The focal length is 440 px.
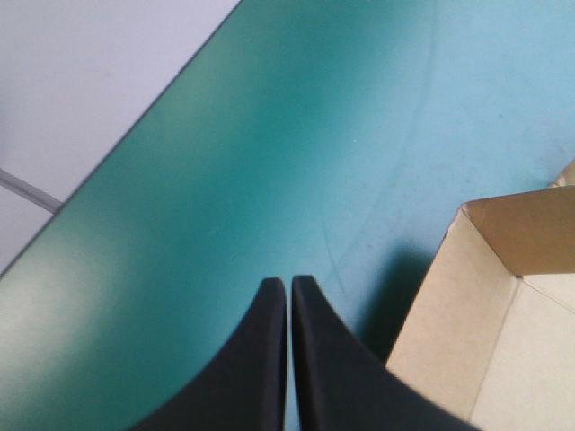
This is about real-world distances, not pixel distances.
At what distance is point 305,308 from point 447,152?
337 mm

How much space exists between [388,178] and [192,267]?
17.6 centimetres

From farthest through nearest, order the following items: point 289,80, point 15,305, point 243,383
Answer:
point 289,80 > point 15,305 > point 243,383

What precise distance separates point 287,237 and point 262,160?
0.066 metres

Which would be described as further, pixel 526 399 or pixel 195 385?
pixel 526 399

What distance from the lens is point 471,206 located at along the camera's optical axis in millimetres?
318

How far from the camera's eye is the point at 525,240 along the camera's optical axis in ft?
1.053

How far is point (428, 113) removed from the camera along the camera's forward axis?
0.407m

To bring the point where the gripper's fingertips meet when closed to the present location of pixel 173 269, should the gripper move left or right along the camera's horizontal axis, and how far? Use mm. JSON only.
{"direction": "left", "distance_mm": 79}

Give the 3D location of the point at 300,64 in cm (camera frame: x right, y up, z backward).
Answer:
(1.5, 11.6, -39.7)

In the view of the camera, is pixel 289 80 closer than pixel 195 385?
No

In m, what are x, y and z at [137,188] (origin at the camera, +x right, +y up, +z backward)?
(-0.109, 0.004, -0.329)

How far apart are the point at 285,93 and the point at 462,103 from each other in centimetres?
17.0

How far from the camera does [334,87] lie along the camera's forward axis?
396 mm

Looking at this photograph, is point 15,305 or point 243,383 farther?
point 15,305

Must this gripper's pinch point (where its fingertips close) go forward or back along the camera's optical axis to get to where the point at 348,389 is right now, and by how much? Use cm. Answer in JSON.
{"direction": "back", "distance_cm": 5.2}

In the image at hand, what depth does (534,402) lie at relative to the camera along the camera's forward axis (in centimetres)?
33.4

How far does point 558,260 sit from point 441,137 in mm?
138

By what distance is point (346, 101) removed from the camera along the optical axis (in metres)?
0.394

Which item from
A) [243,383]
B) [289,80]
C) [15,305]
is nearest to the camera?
[243,383]

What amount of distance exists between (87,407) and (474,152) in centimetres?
36.0

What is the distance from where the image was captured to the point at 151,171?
0.336 meters

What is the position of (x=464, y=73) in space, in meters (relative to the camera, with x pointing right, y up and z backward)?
(0.174, 0.116, -0.432)

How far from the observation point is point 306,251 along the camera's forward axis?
0.338 metres

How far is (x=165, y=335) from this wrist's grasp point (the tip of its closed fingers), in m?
0.206

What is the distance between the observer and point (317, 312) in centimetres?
9.5

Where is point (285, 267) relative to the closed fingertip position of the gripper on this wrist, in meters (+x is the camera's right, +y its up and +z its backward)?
(-0.001, -0.023, -0.210)
